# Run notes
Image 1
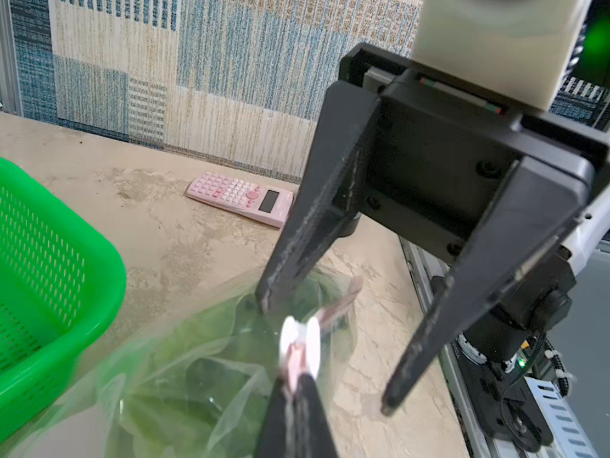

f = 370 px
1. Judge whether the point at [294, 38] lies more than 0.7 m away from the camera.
nope
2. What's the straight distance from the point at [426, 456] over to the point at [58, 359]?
~0.300 m
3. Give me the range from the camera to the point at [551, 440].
~0.385 m
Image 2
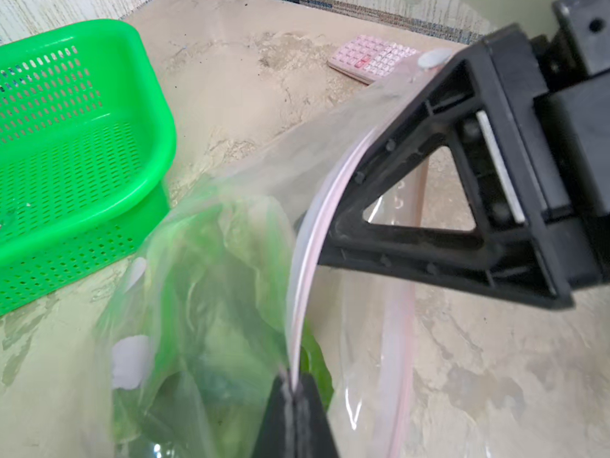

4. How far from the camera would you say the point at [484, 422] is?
~0.247 m
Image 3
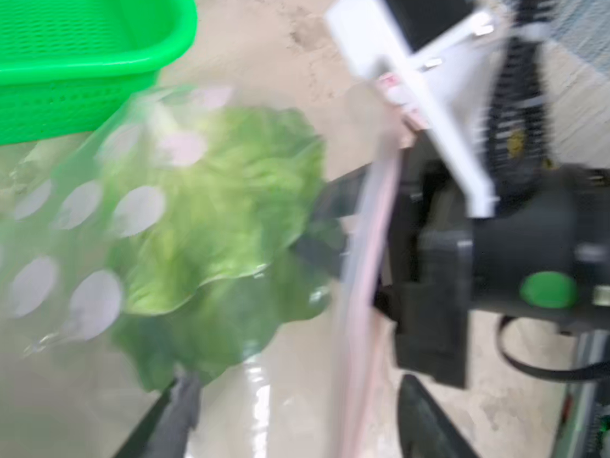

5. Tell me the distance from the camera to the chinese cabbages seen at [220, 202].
~0.185 m
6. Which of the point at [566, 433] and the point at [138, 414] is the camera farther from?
the point at [566, 433]
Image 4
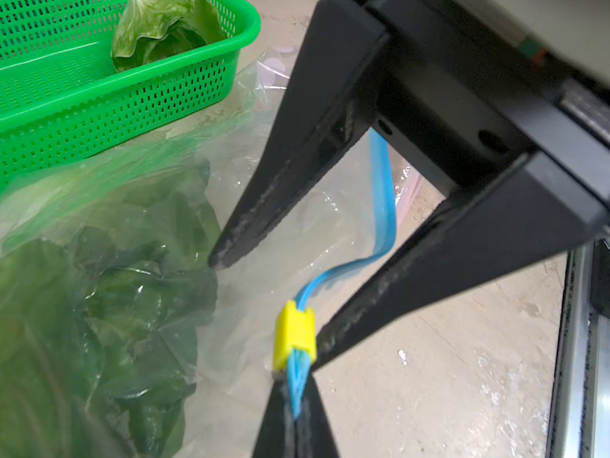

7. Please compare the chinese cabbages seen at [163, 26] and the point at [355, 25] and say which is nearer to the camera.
the point at [355, 25]
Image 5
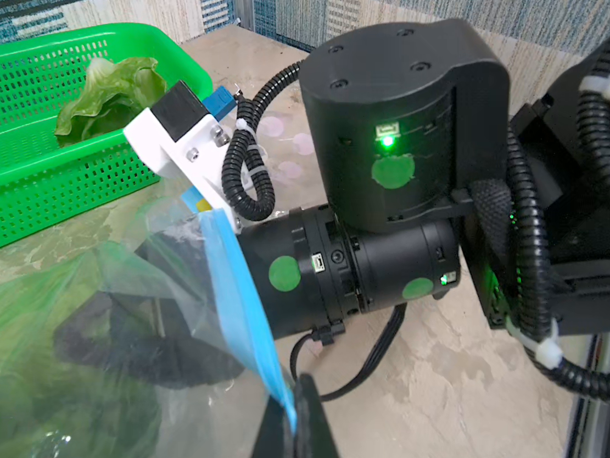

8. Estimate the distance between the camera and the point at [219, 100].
~0.202 m
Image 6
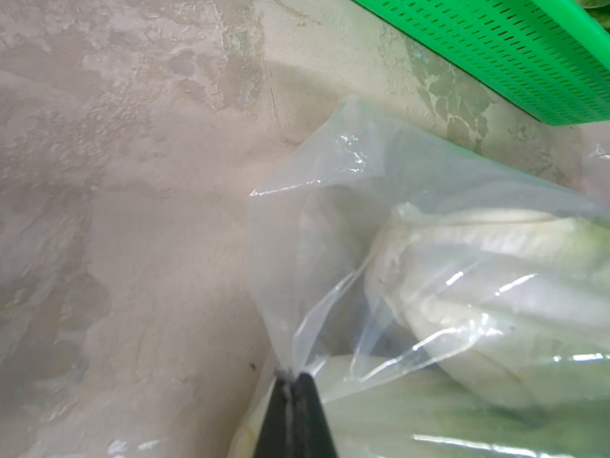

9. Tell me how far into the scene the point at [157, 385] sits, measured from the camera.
~0.149 m
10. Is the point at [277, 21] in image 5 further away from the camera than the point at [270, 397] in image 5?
yep
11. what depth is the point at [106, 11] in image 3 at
~0.360 m
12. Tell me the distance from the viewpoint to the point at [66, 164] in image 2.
~0.390 m
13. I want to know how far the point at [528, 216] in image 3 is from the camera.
~0.130 m
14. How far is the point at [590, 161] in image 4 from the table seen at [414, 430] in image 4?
~0.247 m
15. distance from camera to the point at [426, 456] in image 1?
~0.348 m
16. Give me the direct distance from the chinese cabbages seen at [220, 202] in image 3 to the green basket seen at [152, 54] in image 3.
~0.130 m
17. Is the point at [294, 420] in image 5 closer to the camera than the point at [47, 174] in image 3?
yep
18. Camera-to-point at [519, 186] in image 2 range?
~0.098 m
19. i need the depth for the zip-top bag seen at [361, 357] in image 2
~0.271 m
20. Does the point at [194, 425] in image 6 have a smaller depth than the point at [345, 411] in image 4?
yep
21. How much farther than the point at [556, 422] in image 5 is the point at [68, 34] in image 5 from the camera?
~0.173 m
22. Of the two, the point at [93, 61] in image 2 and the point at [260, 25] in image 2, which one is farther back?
the point at [260, 25] in image 2
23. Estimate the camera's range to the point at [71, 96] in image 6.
~0.140 m
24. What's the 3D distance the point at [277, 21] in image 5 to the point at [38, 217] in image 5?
~0.585 m
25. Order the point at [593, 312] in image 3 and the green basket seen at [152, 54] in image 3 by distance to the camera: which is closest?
the point at [593, 312] in image 3
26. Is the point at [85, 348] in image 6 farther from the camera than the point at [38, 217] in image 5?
nope
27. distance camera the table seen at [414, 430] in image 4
~0.279 m
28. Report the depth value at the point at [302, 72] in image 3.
~0.417 m
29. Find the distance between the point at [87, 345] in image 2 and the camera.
~0.291 m
